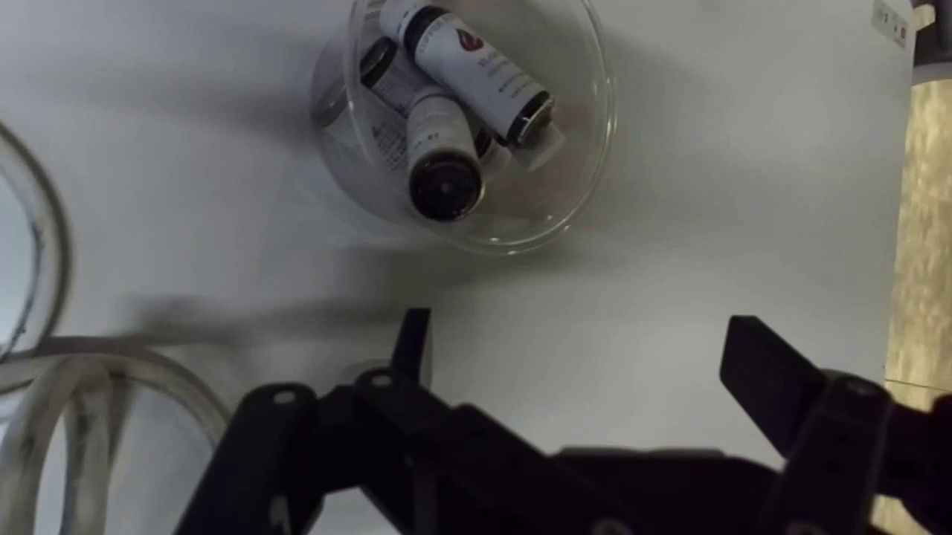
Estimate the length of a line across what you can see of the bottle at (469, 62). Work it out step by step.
Physical span ≈ 2.3 cm
Edge pixels: (448, 87), (487, 42)
Apparent span = sqrt((487 - 448)^2 + (87 - 42)^2) = 60 px
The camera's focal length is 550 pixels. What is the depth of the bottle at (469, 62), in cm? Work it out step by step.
Distance from the camera = focal length * physical span / apparent span = 550 * 2.3 / 60 = 21.1 cm
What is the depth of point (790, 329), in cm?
48.1
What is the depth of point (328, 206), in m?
0.24
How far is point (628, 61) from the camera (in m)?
0.34
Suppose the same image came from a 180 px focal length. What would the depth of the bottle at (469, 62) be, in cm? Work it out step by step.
Distance from the camera = focal length * physical span / apparent span = 180 * 2.3 / 60 = 6.9 cm
